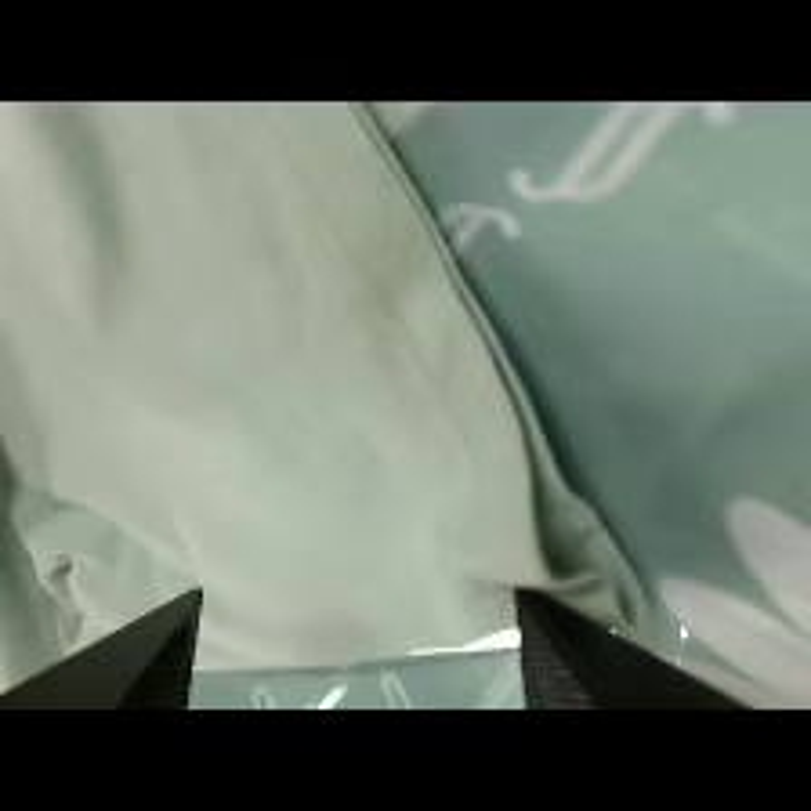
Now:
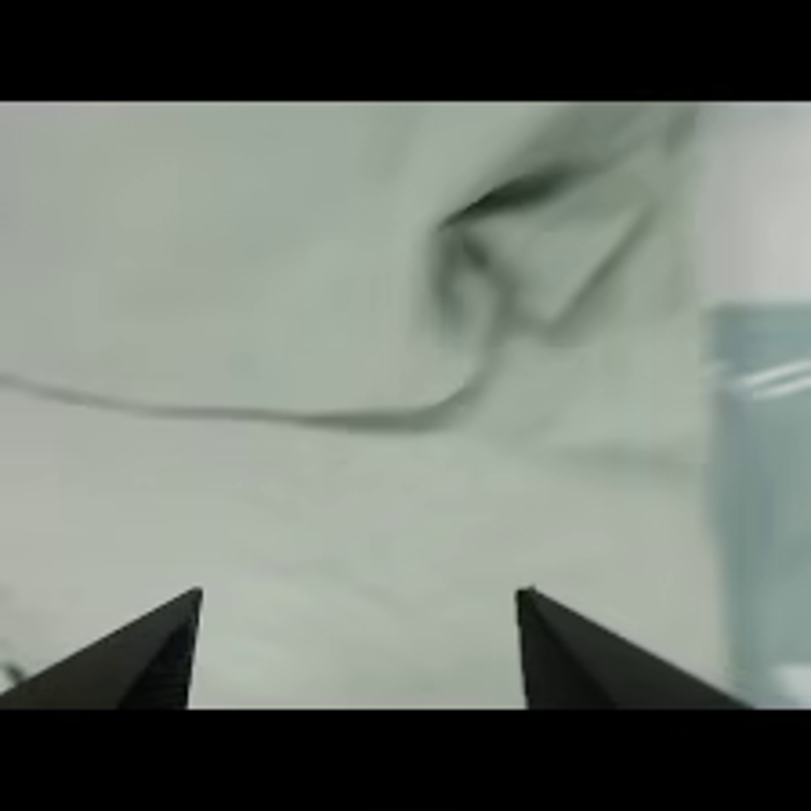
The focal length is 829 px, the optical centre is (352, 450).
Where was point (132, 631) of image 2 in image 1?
on the gripper
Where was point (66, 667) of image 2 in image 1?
on the gripper
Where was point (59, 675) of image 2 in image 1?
on the gripper
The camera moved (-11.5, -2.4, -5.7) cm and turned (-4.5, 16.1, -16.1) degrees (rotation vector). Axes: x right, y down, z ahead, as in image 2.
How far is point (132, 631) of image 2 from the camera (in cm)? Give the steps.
Match in image 1: it moves with the camera, so can't triangulate
Estimated depth ≈ 16.6 cm
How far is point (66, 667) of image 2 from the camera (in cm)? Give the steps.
Match in image 1: it moves with the camera, so can't triangulate
Estimated depth ≈ 14.7 cm
